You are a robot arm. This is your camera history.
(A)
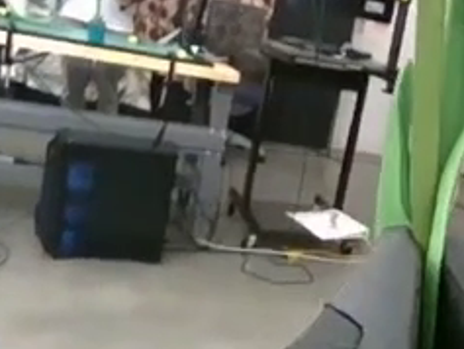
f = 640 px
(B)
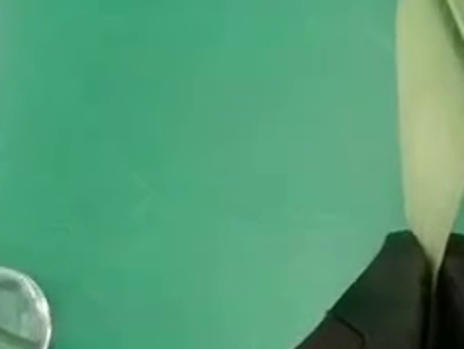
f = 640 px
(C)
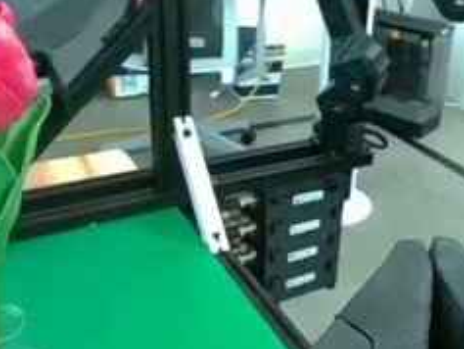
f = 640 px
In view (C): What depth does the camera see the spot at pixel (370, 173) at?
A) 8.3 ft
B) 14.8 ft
A
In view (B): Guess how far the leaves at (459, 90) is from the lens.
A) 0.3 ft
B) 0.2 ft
A
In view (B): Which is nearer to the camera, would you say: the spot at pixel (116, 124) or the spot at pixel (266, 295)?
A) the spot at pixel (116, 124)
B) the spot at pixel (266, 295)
B
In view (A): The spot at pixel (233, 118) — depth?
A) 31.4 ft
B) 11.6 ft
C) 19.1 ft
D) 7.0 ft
B
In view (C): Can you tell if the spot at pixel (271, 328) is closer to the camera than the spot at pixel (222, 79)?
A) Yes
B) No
A
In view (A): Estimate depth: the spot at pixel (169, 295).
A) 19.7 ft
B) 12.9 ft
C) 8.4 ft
C
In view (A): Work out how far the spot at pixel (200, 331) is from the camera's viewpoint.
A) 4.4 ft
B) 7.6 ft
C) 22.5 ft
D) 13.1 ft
B
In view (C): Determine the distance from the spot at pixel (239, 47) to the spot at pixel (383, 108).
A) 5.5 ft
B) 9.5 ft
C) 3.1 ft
C
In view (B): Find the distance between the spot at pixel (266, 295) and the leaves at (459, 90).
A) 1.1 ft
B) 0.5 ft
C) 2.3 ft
B
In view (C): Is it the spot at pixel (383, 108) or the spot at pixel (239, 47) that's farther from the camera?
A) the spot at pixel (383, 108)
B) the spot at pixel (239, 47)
A
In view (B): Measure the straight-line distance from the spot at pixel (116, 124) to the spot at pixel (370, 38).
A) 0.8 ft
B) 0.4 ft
B
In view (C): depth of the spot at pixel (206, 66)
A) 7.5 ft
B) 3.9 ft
A
